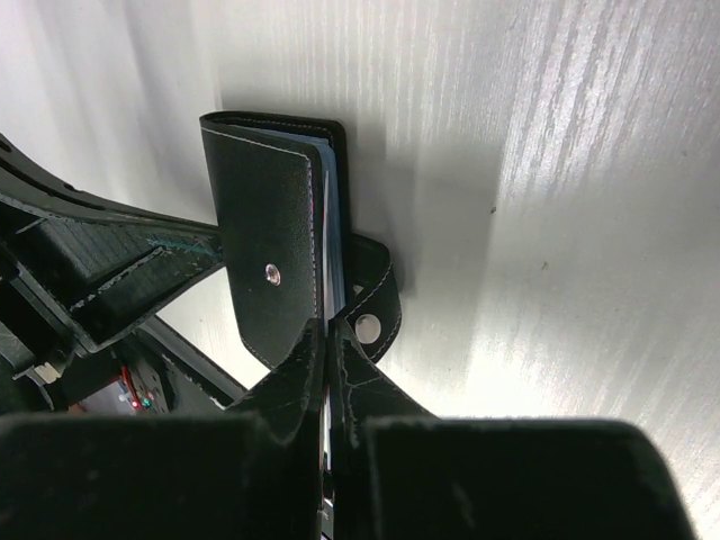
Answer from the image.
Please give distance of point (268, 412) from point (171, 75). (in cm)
19.8 centimetres
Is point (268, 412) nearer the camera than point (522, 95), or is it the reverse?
point (268, 412)
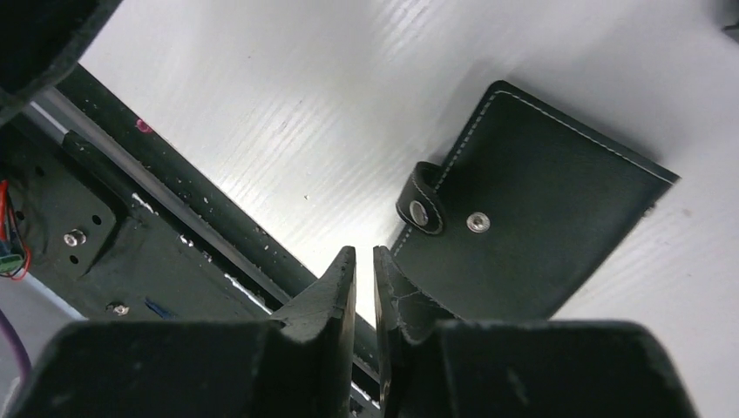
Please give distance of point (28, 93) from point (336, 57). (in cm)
11.5 centimetres
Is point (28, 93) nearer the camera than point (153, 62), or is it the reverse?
point (28, 93)
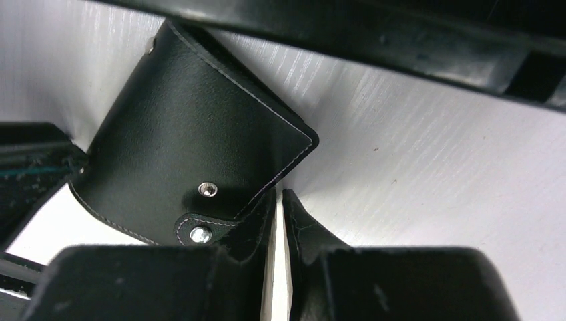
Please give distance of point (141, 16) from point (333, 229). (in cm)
13.6 centimetres
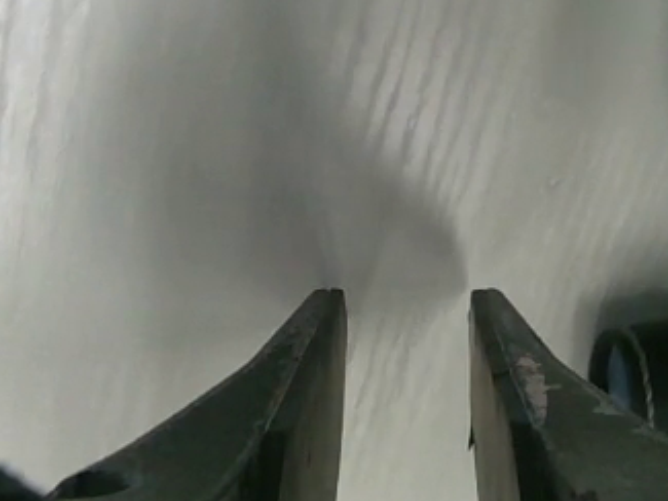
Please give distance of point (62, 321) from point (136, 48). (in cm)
4.6 centimetres
